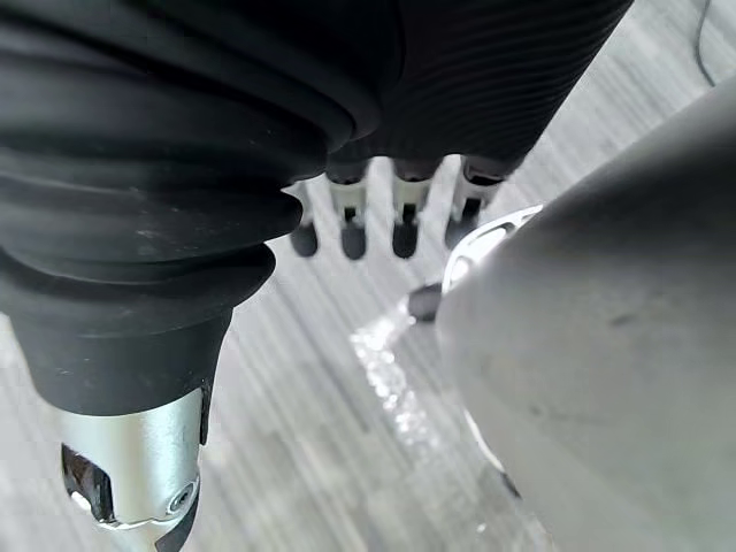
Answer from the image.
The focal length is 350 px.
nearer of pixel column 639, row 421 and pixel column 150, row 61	Pixel column 150, row 61.
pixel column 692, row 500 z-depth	64 millimetres.
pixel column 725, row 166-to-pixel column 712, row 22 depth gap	521 millimetres.
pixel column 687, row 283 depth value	64 millimetres.
